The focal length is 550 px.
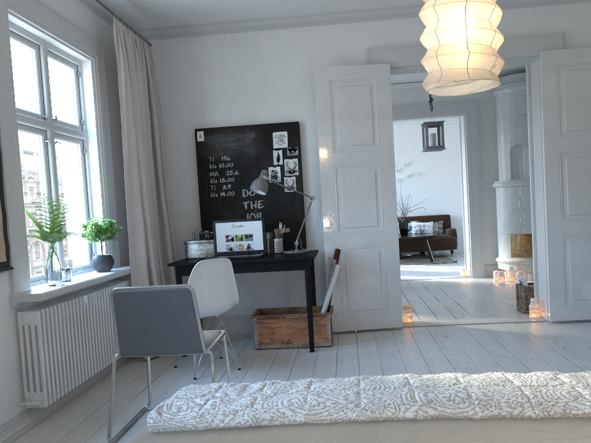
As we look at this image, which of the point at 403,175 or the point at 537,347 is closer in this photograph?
the point at 537,347

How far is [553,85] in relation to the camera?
468 cm

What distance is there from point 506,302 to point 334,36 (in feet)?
10.8

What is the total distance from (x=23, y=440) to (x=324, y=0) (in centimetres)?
379

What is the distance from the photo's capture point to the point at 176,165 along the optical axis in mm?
5081

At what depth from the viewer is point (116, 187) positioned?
4517mm

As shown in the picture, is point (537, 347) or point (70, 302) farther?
point (537, 347)

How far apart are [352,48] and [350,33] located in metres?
0.14

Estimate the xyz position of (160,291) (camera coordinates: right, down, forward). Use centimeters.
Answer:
(-66, 34, 265)

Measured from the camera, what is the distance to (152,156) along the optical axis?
4.70 meters

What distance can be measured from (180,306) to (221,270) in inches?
44.9

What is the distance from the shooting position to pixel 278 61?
4.97m

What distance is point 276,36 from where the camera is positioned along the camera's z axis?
4964mm

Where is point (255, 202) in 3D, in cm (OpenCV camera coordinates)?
(-36, -17, 496)

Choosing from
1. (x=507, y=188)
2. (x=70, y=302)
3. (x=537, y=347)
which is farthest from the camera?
(x=507, y=188)

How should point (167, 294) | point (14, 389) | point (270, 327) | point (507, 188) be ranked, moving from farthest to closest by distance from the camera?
point (507, 188)
point (270, 327)
point (14, 389)
point (167, 294)

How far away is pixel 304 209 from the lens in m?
4.99

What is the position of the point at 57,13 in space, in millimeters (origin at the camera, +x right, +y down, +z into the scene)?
(-1582, -1381, 3704)

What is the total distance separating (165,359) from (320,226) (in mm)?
1765

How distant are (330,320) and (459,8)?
2.83 metres

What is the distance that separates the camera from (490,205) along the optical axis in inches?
306

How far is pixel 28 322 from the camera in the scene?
3.02 metres

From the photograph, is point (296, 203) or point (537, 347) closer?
point (537, 347)
